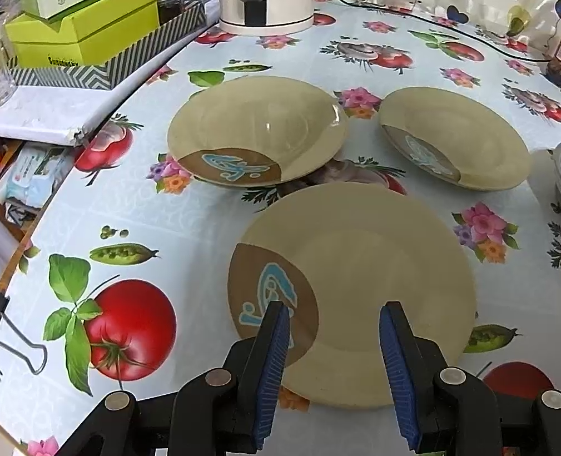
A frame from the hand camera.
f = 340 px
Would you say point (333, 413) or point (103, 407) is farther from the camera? Point (333, 413).
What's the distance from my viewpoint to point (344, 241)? 22.0 cm.
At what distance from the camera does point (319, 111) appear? 28.8 cm.
